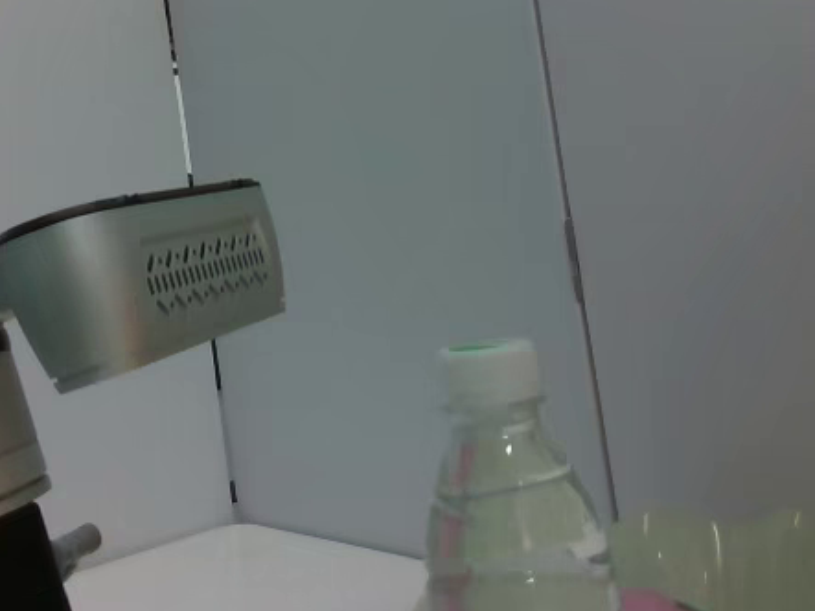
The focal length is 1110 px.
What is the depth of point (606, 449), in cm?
62.9
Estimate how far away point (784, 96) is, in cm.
52.8
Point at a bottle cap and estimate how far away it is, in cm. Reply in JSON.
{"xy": [492, 372], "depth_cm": 35.0}
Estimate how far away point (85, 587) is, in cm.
81.0
